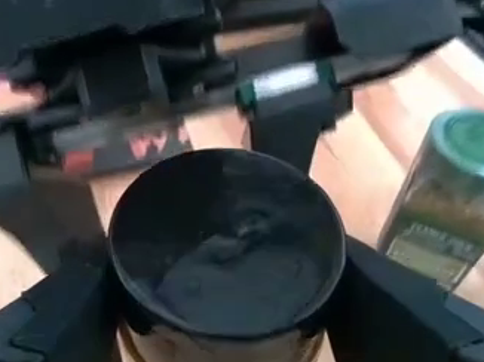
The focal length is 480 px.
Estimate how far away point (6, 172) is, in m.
0.132
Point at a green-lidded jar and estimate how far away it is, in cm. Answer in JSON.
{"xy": [477, 163], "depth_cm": 19.6}
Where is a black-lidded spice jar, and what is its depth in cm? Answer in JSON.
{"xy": [226, 227], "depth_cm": 9.4}
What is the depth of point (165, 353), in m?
0.087
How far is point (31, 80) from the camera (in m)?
0.134
